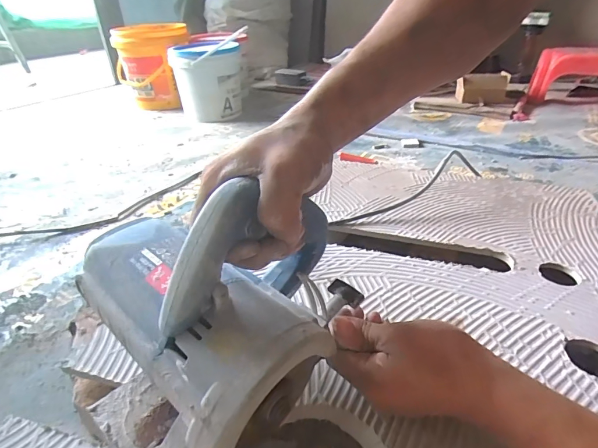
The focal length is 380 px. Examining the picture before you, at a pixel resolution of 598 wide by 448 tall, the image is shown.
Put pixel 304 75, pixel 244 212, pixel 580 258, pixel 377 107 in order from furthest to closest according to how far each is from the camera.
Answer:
pixel 304 75, pixel 580 258, pixel 377 107, pixel 244 212

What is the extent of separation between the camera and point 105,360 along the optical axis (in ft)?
1.142

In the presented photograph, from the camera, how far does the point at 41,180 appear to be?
2.699ft

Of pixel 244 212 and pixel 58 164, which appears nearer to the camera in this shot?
pixel 244 212

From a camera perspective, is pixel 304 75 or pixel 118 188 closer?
pixel 118 188

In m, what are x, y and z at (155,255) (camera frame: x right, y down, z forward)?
(-0.107, 0.024, 0.288)

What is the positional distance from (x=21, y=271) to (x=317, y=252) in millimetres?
494

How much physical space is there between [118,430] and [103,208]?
21.45 inches

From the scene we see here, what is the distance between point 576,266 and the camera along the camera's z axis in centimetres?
46.1

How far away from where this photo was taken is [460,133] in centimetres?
103.3

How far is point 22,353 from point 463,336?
0.471 m

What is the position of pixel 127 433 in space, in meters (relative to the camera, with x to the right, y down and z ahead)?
(-0.117, 0.143, 0.264)

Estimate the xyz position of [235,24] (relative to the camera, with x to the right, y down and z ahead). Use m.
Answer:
(-0.253, -0.801, 1.534)

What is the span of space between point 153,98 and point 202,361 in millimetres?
1194

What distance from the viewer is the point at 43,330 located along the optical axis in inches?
18.50

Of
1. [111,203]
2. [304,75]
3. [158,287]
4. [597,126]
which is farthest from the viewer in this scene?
[304,75]

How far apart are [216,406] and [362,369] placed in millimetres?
112

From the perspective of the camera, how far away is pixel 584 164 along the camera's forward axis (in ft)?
2.707

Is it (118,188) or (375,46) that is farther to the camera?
(118,188)

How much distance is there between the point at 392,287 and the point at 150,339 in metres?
0.272

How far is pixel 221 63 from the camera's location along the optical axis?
1059 mm

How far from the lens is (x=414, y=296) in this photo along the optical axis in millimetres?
421

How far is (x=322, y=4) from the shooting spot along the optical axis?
1.853m
